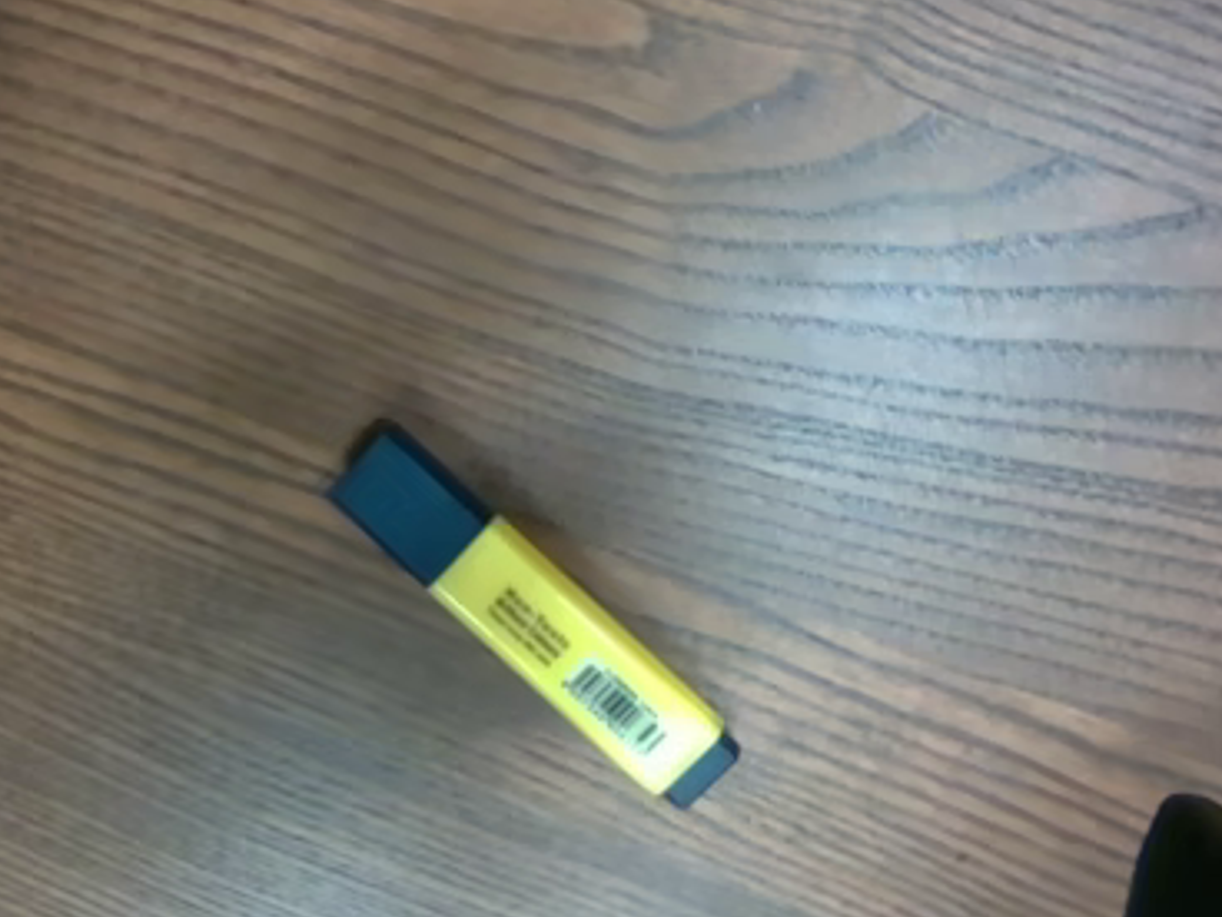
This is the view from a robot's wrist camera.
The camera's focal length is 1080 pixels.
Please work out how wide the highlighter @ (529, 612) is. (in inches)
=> 0.9
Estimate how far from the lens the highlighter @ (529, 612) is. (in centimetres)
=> 25.2
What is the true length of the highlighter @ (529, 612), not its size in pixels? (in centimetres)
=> 11.6
